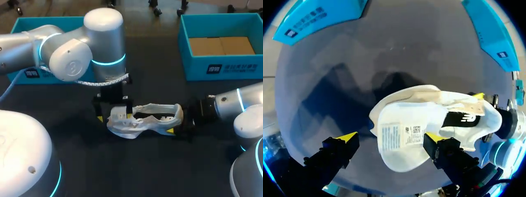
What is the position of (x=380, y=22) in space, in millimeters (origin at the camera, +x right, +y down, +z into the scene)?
(-33, -185, 163)

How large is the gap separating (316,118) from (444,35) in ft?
1.368

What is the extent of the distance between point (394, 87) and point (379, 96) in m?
0.034

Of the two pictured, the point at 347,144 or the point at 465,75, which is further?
the point at 465,75

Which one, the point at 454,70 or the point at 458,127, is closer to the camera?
the point at 458,127

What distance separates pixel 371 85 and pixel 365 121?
0.078 m

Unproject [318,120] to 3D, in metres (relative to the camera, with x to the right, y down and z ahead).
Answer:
(-0.211, 0.061, 0.184)

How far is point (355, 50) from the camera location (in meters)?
0.170

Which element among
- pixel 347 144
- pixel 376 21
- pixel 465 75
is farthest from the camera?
pixel 465 75

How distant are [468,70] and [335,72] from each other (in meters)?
0.345

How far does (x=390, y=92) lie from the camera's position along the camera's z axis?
185mm

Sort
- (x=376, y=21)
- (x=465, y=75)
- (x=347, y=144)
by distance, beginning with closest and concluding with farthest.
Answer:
(x=347, y=144)
(x=376, y=21)
(x=465, y=75)

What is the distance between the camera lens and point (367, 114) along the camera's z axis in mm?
188

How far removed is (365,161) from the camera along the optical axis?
20.3 centimetres

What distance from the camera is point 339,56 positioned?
169 millimetres

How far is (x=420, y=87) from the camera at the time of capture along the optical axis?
16.7 centimetres

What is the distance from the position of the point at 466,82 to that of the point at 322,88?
0.380 m

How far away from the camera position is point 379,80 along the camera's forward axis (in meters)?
0.181

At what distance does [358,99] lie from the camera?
18.4 cm

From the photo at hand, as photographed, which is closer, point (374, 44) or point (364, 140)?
point (374, 44)

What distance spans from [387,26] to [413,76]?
0.445ft

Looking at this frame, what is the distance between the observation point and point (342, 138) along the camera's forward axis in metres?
0.078

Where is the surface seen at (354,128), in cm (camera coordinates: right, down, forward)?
(-9.3, 7.1, 19.1)
